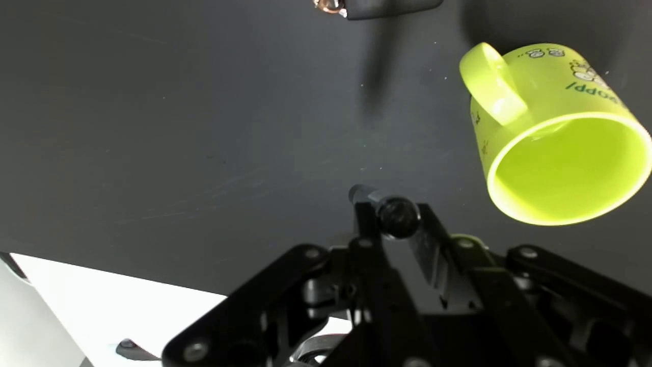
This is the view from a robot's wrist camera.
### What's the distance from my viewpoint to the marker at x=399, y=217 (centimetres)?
Its depth is about 15.5 centimetres.

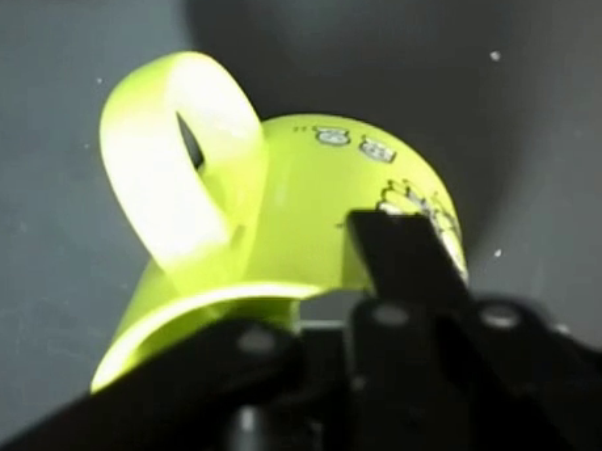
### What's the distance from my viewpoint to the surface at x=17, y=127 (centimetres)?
Its depth is about 28.1 centimetres.

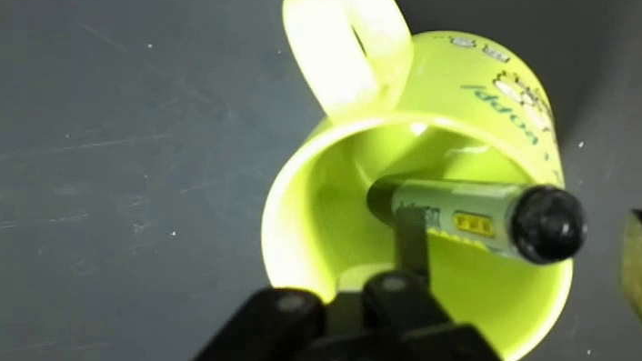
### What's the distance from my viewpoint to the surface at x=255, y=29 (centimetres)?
Its depth is about 26.8 centimetres.

